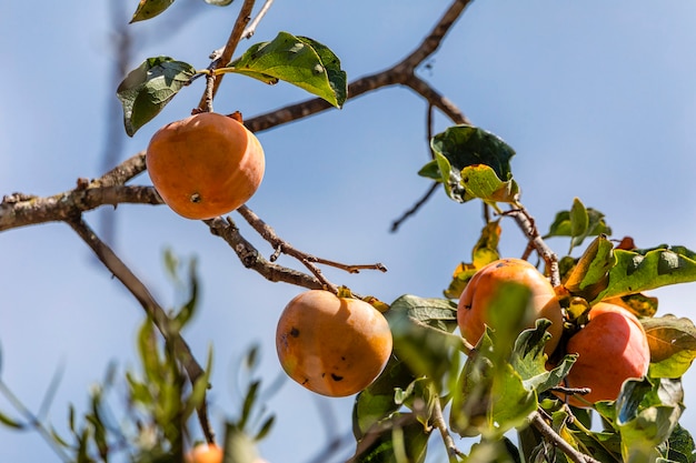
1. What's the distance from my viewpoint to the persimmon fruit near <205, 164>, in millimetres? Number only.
778
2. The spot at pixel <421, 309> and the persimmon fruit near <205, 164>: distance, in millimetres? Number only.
199
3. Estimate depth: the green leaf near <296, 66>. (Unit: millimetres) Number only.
830
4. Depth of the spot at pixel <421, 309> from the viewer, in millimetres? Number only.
893
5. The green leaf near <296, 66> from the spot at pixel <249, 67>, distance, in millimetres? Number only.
31
